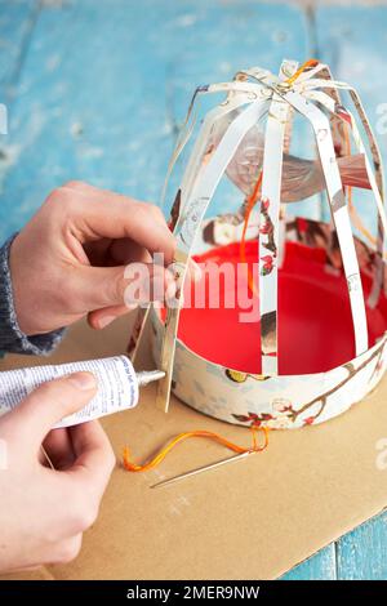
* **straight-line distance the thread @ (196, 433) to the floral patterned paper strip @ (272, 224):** 6.0 inches
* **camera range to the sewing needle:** 31.7 inches
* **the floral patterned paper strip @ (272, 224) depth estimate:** 30.8 inches
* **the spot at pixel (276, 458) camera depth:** 32.0 inches
